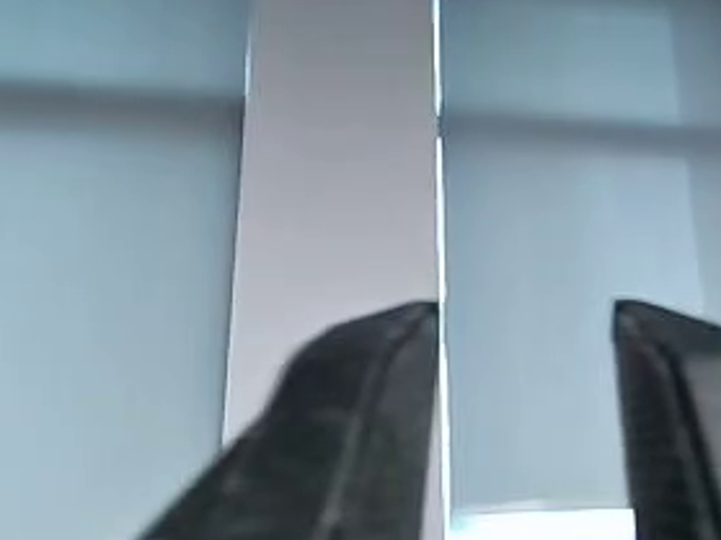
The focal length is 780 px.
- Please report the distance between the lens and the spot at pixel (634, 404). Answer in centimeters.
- 7.4 centimeters
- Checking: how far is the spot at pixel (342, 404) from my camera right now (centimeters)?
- 6.9 centimeters
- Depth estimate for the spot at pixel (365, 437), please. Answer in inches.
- 2.6 inches
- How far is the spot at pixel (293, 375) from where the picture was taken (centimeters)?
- 7.4 centimeters
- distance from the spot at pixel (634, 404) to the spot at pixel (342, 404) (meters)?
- 0.029 meters
